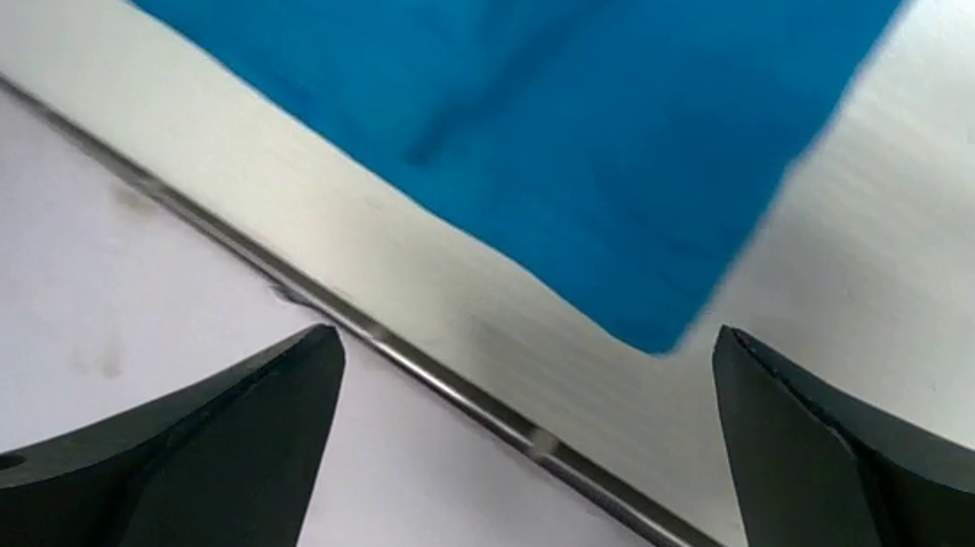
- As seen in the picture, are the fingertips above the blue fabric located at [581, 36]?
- no
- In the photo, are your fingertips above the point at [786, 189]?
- no
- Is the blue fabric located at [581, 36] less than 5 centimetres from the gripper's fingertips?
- no
